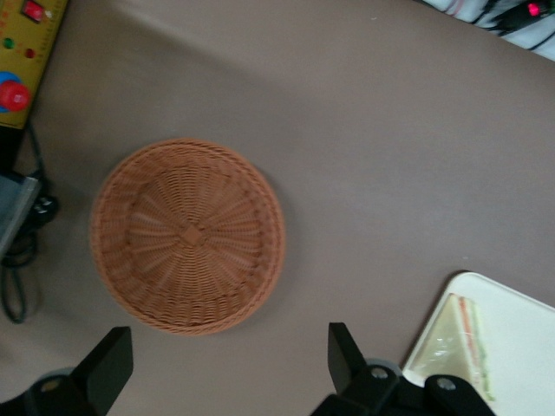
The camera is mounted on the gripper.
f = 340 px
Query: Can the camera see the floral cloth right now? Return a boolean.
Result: false
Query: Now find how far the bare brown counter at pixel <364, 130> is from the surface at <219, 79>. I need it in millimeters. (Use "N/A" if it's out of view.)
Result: 241
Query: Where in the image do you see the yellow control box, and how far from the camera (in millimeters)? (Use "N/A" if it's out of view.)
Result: <25, 52>, 482 mm
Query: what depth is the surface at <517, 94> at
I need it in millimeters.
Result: 508
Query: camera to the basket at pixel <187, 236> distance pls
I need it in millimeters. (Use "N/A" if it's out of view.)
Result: 538
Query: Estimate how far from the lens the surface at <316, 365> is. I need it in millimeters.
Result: 560
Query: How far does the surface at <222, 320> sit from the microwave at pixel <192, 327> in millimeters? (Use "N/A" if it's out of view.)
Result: N/A
